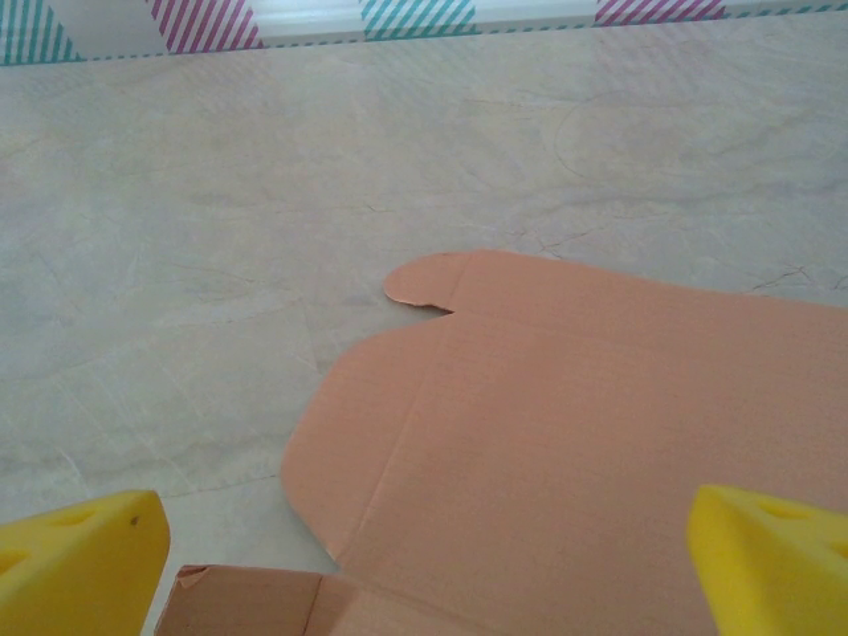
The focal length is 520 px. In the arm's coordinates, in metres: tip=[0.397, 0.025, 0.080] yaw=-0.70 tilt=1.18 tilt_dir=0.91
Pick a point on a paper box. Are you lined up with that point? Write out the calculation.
Paper box: pixel (496, 464)
Where the gripper would land if it went straight down: (450, 607)
Gap right in the image ~ 0.016 m
Gap up in the image ~ 0.041 m
Image right, in the arm's axes = (cos(yaw), sin(yaw)) = (cos(-0.70), sin(-0.70)) = (0.765, -0.644)
Image up, in the arm's axes = (-sin(yaw), cos(yaw)) = (0.644, 0.765)
Move = gap right * image right + gap up * image up = 0.016 * (0.765, -0.644) + 0.041 * (0.644, 0.765) = (0.039, 0.021) m
Goal = tip + move = (0.397, 0.025) + (0.039, 0.021) = (0.436, 0.046) m
Length of the move = sqrt(0.039**2 + 0.021**2) = 0.044 m
Lined up (within 0.02 m)? 0.044 >= 0.02, so no
